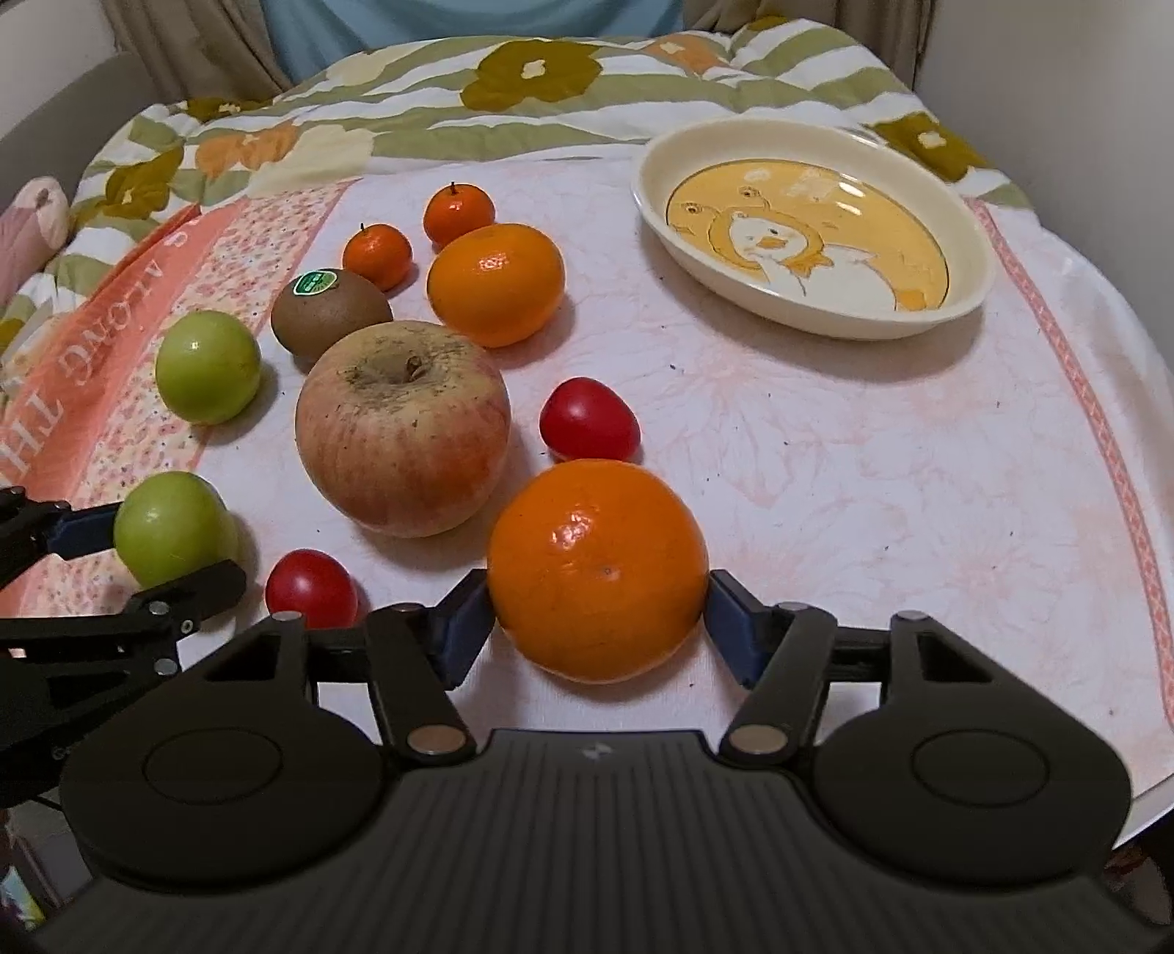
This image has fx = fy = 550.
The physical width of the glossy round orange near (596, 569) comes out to 0.053 m.
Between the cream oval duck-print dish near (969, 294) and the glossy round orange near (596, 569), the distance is 0.217 m.
